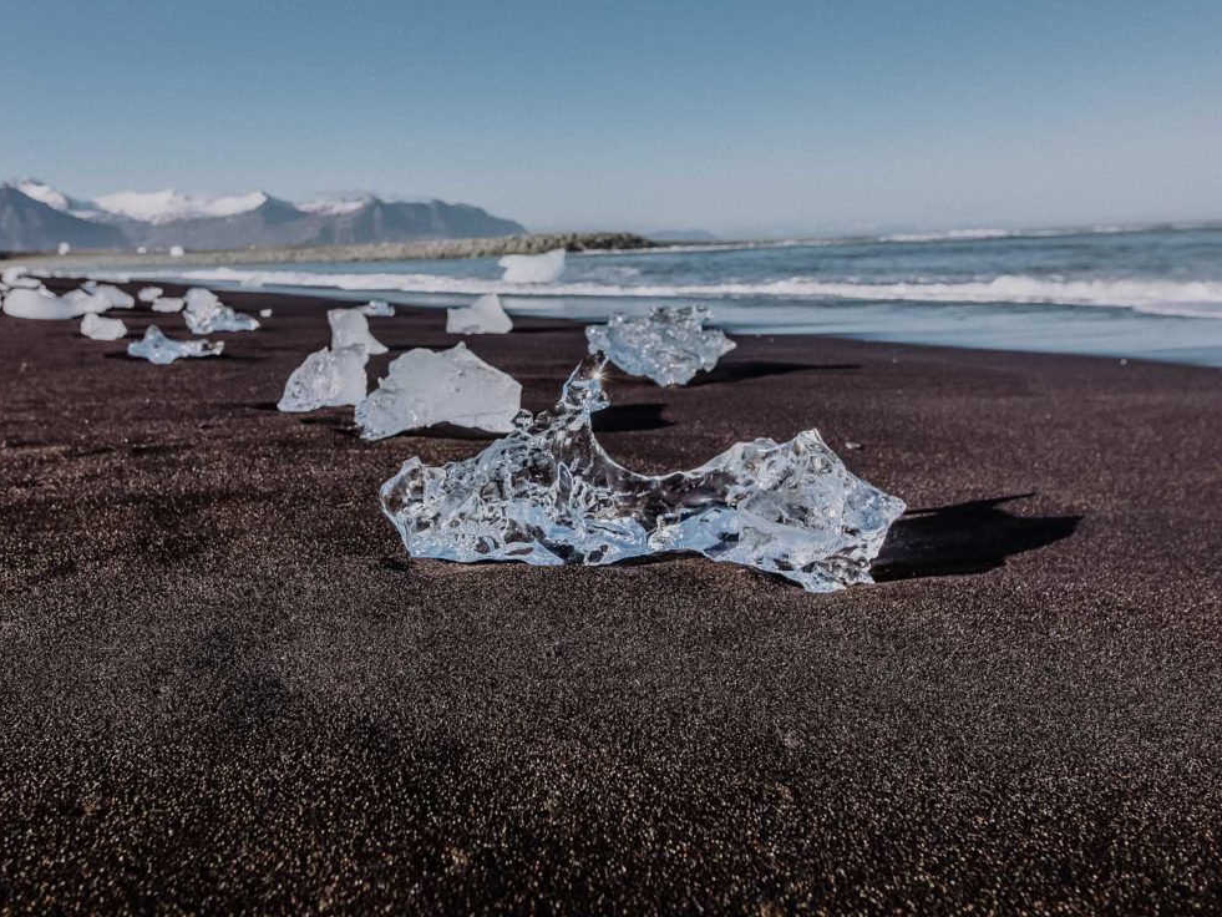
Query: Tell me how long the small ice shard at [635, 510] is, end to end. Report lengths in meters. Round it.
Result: About 0.7 metres, I think.
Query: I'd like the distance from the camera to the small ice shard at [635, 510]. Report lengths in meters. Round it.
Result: Roughly 1.3 metres.
